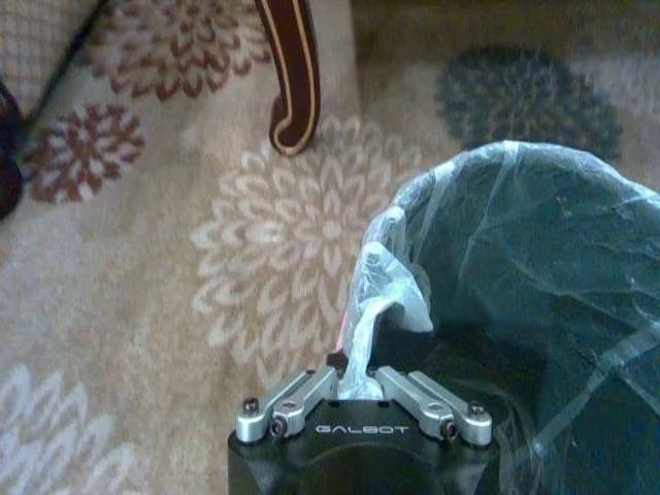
The distance from the camera to the surface at 202,370 exceeds that to the bag liner at 387,295 by 279 millimetres.
The distance from the camera to the surface at 174,261 exceeds that to the surface at 217,446 by 126 millimetres.
The distance from the camera to the surface at 48,387 exceeds that to the surface at 565,158 by 235 millimetres.
